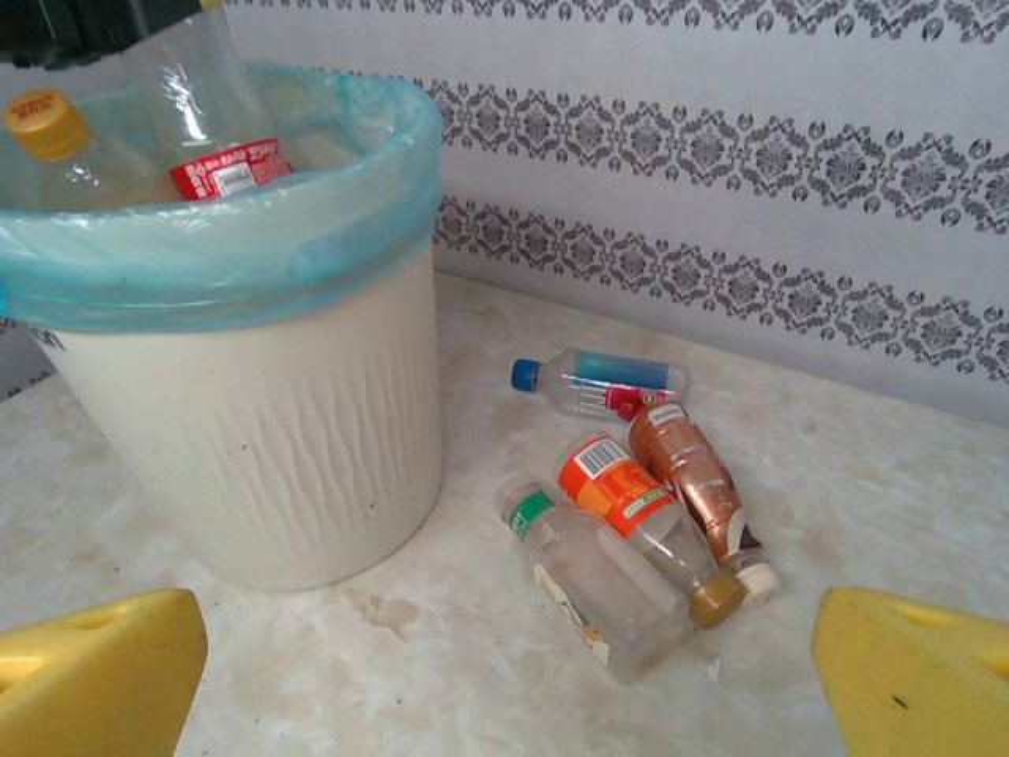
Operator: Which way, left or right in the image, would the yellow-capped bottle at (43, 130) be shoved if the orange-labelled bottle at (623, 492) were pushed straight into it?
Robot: left
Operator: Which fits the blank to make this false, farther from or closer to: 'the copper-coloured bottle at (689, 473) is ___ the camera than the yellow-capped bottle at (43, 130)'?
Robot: closer to
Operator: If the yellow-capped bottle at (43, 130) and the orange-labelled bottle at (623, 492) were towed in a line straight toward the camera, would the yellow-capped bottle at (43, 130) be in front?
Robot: yes
